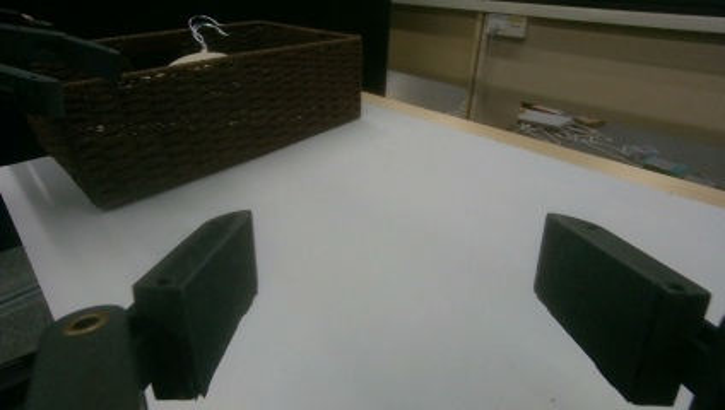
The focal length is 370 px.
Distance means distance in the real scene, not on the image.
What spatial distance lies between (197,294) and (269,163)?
406mm

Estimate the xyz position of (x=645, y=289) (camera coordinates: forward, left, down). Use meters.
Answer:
(0.067, -0.051, 0.015)

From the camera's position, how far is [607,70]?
1.448 meters

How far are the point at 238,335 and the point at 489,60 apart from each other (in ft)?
6.005

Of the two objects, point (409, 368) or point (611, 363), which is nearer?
point (611, 363)

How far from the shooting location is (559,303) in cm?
8.9

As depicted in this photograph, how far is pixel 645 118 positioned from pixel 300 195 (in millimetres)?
1587

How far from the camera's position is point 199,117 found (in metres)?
0.400

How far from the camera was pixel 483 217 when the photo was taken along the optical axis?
1.186 ft

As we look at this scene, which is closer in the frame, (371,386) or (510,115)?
(371,386)

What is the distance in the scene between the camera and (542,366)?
8.96 inches

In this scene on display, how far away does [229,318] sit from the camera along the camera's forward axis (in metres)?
0.080

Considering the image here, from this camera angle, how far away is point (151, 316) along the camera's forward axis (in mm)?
64

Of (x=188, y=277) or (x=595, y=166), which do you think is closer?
(x=188, y=277)

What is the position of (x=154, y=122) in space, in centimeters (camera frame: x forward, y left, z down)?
(37.0, 20.7, -8.3)

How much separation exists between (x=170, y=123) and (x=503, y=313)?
359mm

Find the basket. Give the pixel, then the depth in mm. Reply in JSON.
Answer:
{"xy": [214, 103], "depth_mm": 407}

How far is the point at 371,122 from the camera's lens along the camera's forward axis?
569 mm
